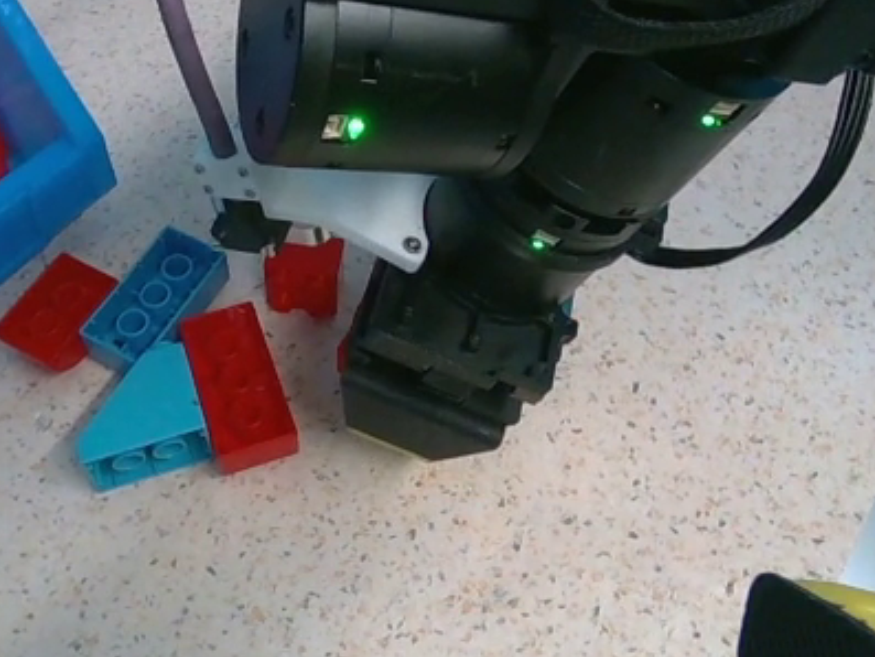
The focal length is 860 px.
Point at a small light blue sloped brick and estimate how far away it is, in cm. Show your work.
Location: (148, 431)
Edges: (80, 434), (196, 399)
Apparent span = √((196 - 80)² + (434 - 399)²) = 121 px
Actual span ≈ 4.5 cm
Distance from the camera = focal length · actual span / apparent span = 860 · 4.5 / 121 = 32.0 cm
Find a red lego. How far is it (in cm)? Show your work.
Location: (252, 424)
Edges: (217, 312), (262, 462)
Apparent span = √((262 - 217)² + (462 - 312)²) = 157 px
Actual span ≈ 6.4 cm
Distance from the camera = focal length · actual span / apparent span = 860 · 6.4 / 157 = 35.1 cm
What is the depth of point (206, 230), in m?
0.41
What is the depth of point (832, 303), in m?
0.38
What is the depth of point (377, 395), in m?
0.29
